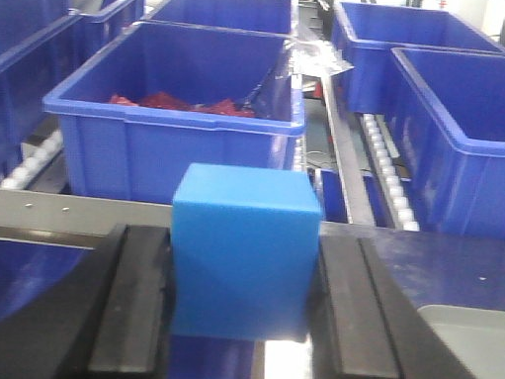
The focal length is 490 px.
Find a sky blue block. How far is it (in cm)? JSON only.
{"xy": [246, 223], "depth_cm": 10.6}
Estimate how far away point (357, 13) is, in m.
1.432
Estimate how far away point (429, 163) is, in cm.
75.4
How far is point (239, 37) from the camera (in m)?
1.052
